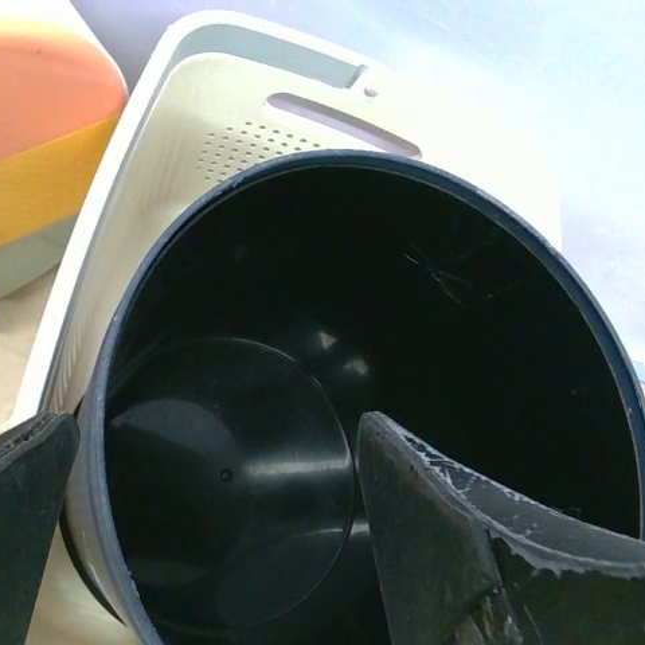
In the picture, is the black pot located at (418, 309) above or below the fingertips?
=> Above
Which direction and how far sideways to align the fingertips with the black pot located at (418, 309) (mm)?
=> Right 104 mm
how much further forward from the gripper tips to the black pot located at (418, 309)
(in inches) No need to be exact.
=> Approximately 5 in
